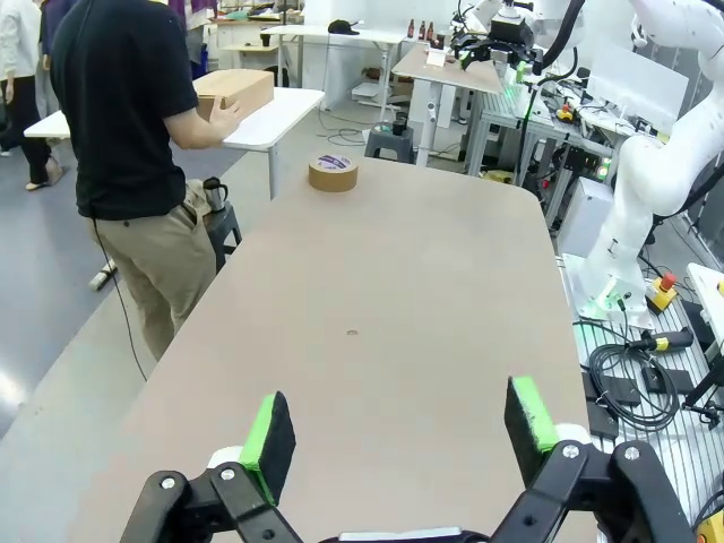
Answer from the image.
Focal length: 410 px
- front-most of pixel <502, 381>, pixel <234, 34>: pixel <502, 381>
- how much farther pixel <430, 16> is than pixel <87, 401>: 217 centimeters
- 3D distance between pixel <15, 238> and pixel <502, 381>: 288 centimeters
